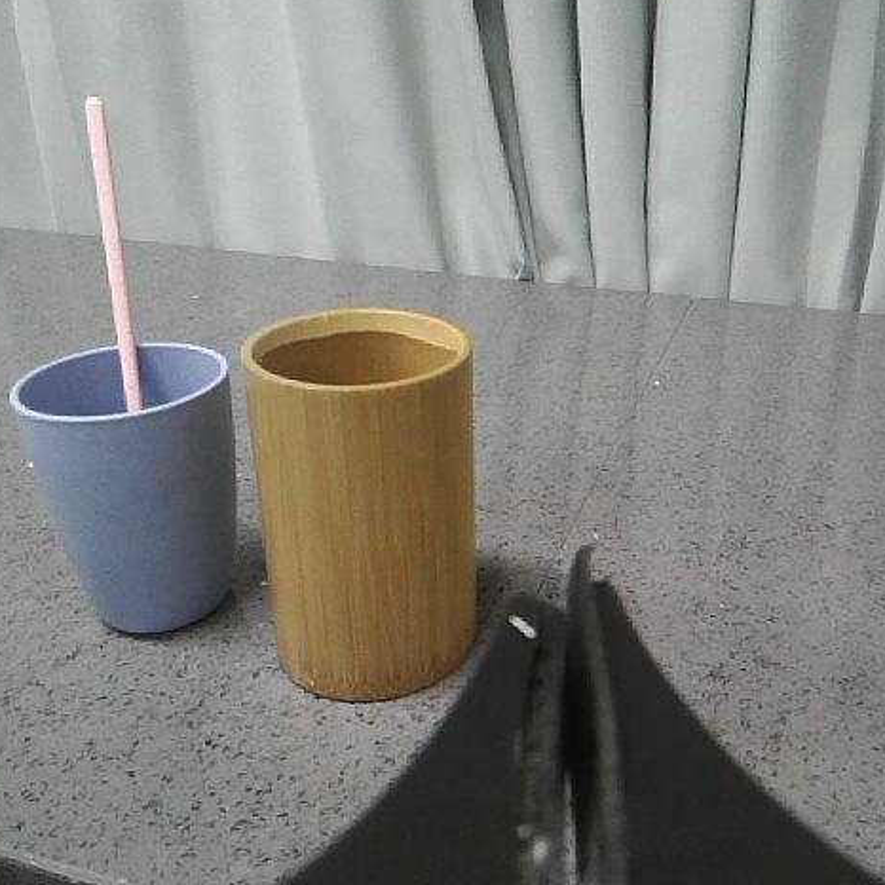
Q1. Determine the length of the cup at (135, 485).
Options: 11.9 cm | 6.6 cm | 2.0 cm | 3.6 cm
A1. 11.9 cm

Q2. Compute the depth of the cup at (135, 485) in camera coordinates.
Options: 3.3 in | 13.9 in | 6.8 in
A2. 13.9 in

